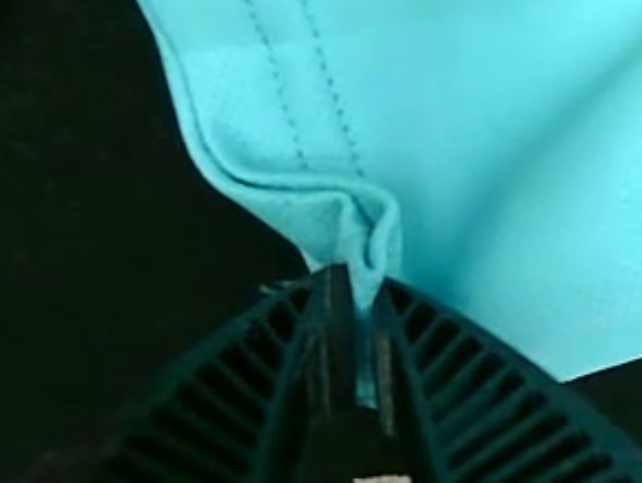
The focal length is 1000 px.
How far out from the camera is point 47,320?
0.20 m

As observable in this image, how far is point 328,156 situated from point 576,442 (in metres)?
0.06

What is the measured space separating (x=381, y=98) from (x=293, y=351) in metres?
0.04

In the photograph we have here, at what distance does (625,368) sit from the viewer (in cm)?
21.3

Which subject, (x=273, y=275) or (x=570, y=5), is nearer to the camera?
(x=570, y=5)

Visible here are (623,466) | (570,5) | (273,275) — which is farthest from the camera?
(273,275)

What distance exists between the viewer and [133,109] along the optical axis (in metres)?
0.16

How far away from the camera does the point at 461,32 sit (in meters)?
0.14

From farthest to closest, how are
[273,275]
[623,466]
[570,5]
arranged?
[273,275] → [570,5] → [623,466]

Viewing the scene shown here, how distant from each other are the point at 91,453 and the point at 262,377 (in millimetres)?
21

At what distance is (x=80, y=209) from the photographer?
18.1 cm

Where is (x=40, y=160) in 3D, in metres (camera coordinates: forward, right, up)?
(0.173, -0.046, 0.014)

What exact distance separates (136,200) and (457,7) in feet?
0.24

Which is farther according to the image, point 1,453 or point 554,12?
point 1,453

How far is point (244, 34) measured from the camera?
133 millimetres

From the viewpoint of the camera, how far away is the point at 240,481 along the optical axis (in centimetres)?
9.7

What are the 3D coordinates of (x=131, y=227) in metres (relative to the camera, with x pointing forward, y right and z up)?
(0.184, -0.033, 0.003)

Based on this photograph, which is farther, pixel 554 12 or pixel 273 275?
pixel 273 275

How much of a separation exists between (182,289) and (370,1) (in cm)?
8.3

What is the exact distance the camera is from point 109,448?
3.86 inches

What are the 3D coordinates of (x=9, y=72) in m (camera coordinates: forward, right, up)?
(0.159, -0.047, 0.026)

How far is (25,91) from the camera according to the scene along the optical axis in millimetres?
162

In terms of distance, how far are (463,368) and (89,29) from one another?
0.262 feet
